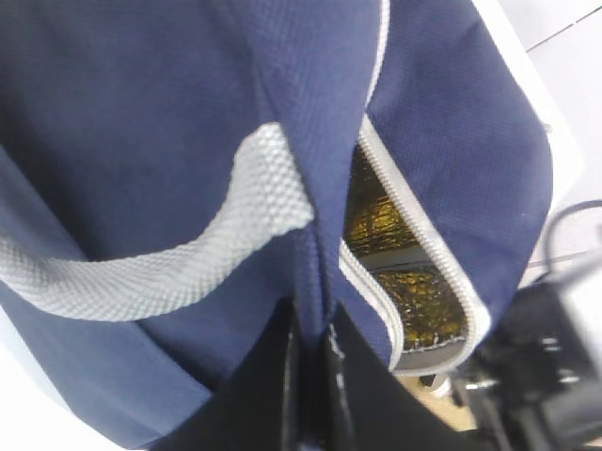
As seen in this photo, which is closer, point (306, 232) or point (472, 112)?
point (306, 232)

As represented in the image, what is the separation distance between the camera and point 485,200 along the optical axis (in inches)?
6.59

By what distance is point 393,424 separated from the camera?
0.067 meters

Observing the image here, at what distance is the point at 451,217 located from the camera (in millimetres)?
168

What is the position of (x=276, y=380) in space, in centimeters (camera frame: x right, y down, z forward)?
(-0.4, 2.9, 8.0)

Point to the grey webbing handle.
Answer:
(179, 272)

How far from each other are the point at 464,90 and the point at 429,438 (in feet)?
0.443

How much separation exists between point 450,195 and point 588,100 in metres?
0.648

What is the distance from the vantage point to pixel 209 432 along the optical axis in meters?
0.064

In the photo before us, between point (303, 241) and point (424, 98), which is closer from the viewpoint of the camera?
point (303, 241)

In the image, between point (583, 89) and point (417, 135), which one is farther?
point (583, 89)

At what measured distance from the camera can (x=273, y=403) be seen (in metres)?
0.073

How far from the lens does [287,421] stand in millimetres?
69

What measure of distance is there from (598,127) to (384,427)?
764 mm

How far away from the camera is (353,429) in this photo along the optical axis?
65mm

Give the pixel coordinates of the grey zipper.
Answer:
(433,237)

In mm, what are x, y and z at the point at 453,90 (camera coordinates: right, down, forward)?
(55, -43, 168)

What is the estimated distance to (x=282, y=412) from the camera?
7.0cm

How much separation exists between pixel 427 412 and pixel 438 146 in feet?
0.380
